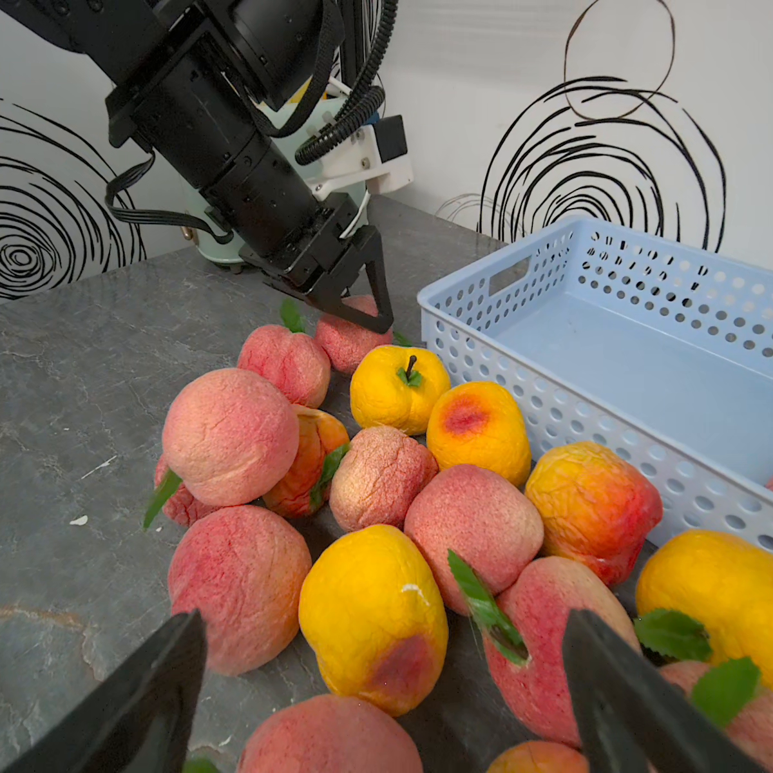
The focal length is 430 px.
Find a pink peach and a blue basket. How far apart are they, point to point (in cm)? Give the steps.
Pink peach: pixel (239, 565), depth: about 19.0 cm
Blue basket: pixel (669, 352), depth: about 41.2 cm
Offset in the image plane: about 35.1 cm
Depth offset = 41.2 - 19.0 = 22.2 cm
Distance = sqrt(offset in the image plane^2 + depth offset^2) = sqrt(35.1^2 + 22.2^2) = 41.5 cm
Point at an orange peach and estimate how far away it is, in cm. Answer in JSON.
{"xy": [471, 516], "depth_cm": 20.7}
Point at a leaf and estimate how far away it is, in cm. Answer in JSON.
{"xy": [669, 632], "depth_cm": 19.0}
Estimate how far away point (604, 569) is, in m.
0.22
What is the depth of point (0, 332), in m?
0.46
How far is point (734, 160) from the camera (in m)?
0.44
